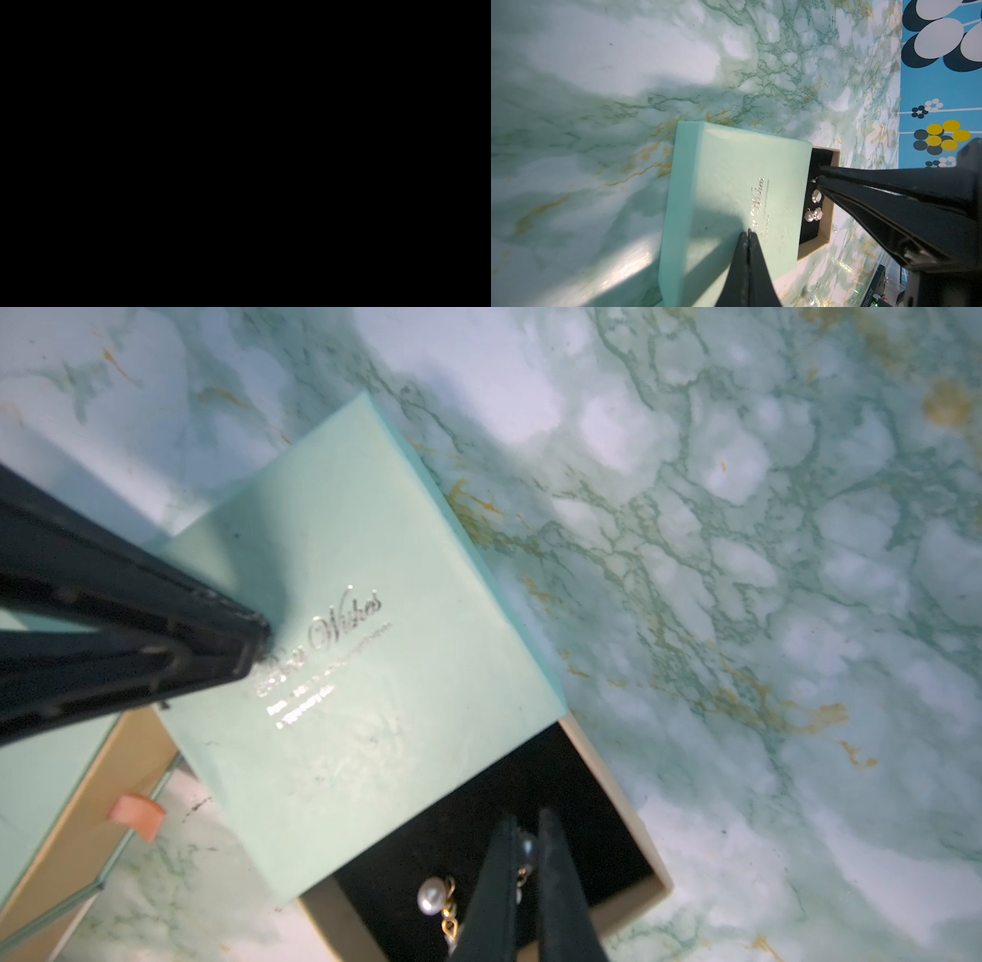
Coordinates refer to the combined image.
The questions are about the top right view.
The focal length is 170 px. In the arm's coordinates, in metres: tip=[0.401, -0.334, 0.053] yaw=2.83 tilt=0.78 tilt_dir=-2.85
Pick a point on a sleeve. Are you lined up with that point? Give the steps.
Sleeve: pixel (729, 180)
Spot straight below the gripper: (709, 219)
Error right in the picture ≈ -0.007 m (as if seen from straight overhead; perspective puts the point's pixel right of the landing spot)
Error up in the picture ≈ 0.034 m
Picture right, in the arm's axes = (cos(yaw), sin(yaw)) = (cos(2.83), sin(2.83)) = (-0.952, 0.307)
Picture up, in the arm's axes = (-sin(yaw), cos(yaw)) = (-0.307, -0.952)
Move = error right · picture right + error up · picture up = -0.007 · (-0.952, 0.307) + 0.034 · (-0.307, -0.952) = (-0.004, -0.035) m
New position = tip + move = (0.401, -0.334) + (-0.004, -0.035) = (0.397, -0.369) m
Distance to move = √((-0.004)² + (-0.035)²) = 0.035 m
Lined up (within 0.02 m)? 0.035 ≥ 0.02, so no
